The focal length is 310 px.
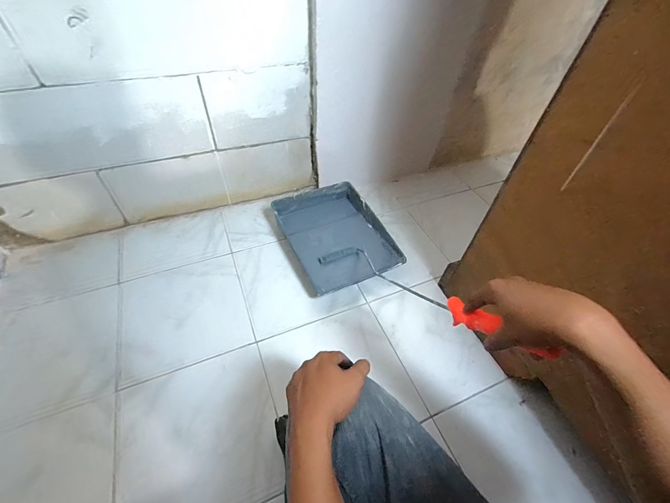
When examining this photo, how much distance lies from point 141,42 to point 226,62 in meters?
0.182

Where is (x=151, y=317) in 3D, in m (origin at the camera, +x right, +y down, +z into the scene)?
(-0.466, 0.167, 0.793)

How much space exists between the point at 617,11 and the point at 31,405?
3.758 feet

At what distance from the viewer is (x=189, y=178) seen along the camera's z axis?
3.154 ft

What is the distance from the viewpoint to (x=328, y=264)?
2.881 ft

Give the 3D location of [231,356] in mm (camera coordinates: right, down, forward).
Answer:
(-244, 247, 736)

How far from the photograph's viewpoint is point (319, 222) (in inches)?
40.50

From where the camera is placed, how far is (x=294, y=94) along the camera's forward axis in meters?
0.884

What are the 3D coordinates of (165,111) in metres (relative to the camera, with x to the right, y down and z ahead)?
(-0.434, -0.358, 0.799)

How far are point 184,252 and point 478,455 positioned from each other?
0.901 meters

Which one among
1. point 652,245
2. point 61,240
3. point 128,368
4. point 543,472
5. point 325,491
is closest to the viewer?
point 325,491

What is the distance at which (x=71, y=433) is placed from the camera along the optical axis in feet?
2.001

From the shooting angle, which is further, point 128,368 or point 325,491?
point 128,368

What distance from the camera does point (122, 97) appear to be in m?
0.741

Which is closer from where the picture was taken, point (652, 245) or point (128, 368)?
point (652, 245)

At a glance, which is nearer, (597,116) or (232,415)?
(597,116)

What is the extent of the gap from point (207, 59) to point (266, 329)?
2.233 ft

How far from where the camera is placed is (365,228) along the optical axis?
100.9 cm

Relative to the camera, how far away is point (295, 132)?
3.162 ft

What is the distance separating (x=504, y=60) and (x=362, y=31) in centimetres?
50.6

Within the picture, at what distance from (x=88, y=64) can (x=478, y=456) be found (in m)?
1.157

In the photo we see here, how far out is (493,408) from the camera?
687 millimetres

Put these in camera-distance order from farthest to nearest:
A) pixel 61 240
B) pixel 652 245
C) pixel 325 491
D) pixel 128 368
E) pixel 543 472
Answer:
pixel 61 240 > pixel 128 368 > pixel 543 472 > pixel 652 245 > pixel 325 491
